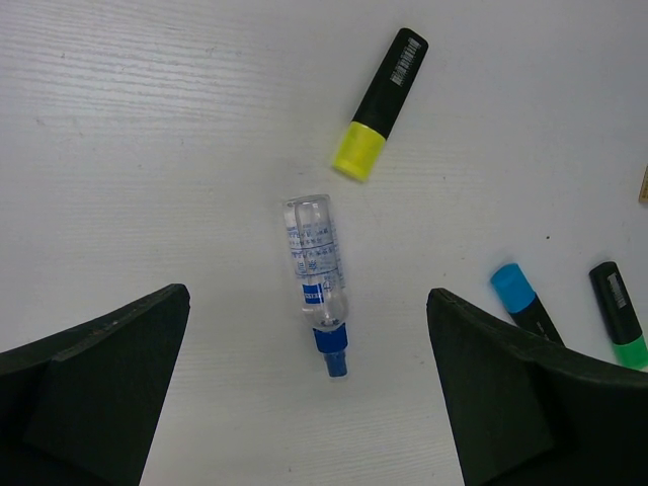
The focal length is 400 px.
**Question:** A gripper heading camera-right to come level with the beige eraser at (x=644, y=186) halts here. Which error is this, stopped short or overshot?
**Answer:** Stopped short

**Question:** Where would you grab the beige eraser at (x=644, y=186), its left or right side, to pull it in toward the middle of the image?
**Answer:** Left

**Question:** Leave the leftmost of the two items and take the other. Which one gets taken, the yellow highlighter at (x=383, y=100) or the blue highlighter at (x=520, y=301)?
**Answer:** The blue highlighter

**Question:** If this photo were printed on thin paper and viewed from the back against a light, which side would the green highlighter at (x=615, y=304) be on, left or right?
**Answer:** Left

**Question:** If you reflected this image in a mirror held along its side edge, would the reflection show the green highlighter at (x=615, y=304) to the right or left of the yellow highlighter at (x=383, y=100)?
**Answer:** Left

**Question:** When handing tools across in bottom-to-top image order, which of the blue highlighter at (x=520, y=301) or the yellow highlighter at (x=383, y=100) passes over first?
**Answer:** The blue highlighter

